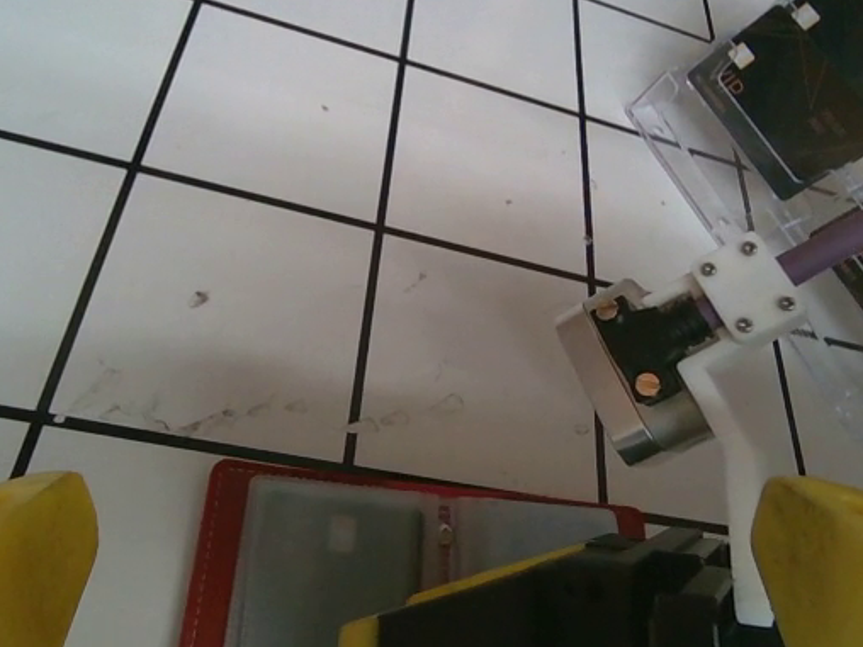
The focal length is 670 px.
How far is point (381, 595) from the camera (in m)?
0.211
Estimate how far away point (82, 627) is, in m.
0.188
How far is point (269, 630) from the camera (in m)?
0.199
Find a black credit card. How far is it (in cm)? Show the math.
Pixel: (789, 111)
Edge pixels: (736, 37), (835, 166)
Apparent size = √((835 − 736)² + (166 − 37)²) = 163 px
Physical size ≈ 8.2 cm
Depth = focal length × physical size / apparent size = 670 × 8.2 / 163 = 33.7 cm
